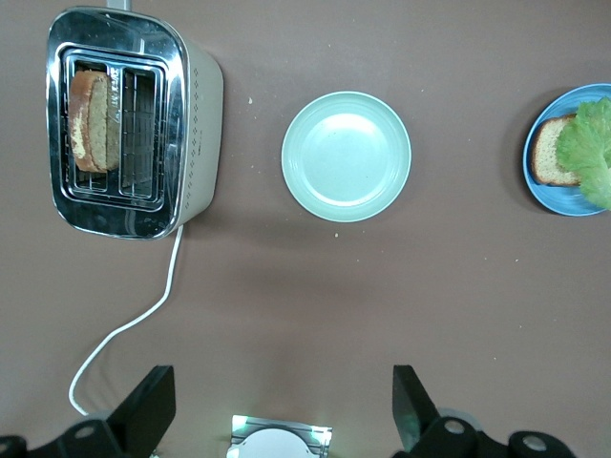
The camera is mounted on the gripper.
To put the toaster at the image centre by turning the camera, should the camera turn right or left? left
If something struck the toaster on its right as seen in the photo, would the toaster move toward the middle or the edge of the frame? the edge
